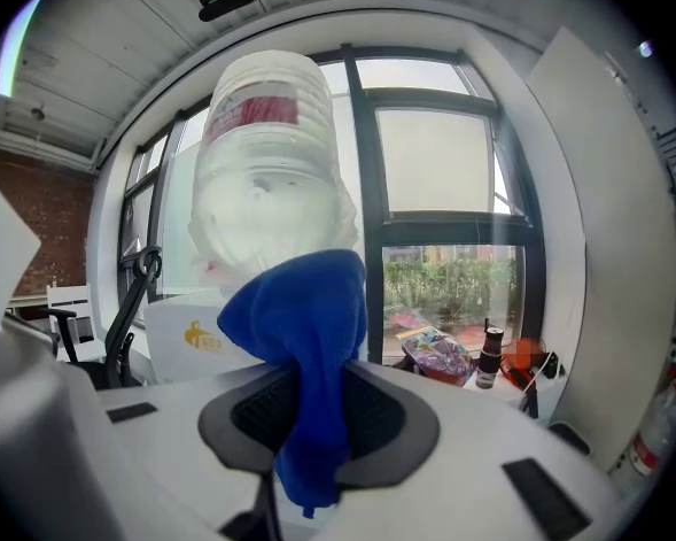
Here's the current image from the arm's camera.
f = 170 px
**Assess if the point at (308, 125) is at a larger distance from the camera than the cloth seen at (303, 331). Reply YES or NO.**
YES

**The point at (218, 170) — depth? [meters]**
0.18 m

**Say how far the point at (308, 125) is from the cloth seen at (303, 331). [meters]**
0.26 m

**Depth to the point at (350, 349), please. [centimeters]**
10 cm

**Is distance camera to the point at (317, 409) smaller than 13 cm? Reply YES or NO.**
YES

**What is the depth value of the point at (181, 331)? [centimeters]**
14 cm

